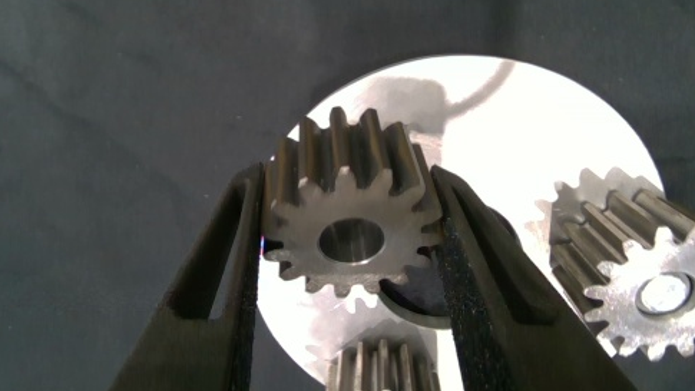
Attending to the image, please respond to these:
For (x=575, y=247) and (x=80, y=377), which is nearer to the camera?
(x=575, y=247)

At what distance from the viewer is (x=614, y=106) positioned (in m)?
0.148

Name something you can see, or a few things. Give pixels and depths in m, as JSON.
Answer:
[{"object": "carrier pin", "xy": [659, 294], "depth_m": 0.138}, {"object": "silvery planetary gear", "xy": [348, 231], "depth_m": 0.120}, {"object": "white carrier disc", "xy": [536, 125], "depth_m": 0.144}]

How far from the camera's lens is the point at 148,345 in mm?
69

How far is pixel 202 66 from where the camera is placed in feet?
0.478

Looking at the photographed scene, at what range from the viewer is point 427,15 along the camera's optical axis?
0.140 metres

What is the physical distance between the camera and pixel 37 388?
0.197m

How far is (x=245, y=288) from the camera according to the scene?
0.277 ft

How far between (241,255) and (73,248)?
119mm

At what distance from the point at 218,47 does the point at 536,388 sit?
0.411 ft

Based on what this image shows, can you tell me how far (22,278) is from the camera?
0.176 meters

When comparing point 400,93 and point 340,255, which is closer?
point 340,255

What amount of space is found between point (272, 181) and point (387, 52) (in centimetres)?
6.0

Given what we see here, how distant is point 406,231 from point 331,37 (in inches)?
2.67

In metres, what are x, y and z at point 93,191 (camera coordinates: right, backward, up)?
(-0.093, -0.162, 0.002)

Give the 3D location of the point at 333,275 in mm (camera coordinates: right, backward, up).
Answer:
(-4, -117, -20)

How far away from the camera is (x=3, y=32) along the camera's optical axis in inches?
5.62

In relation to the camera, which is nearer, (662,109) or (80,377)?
(662,109)
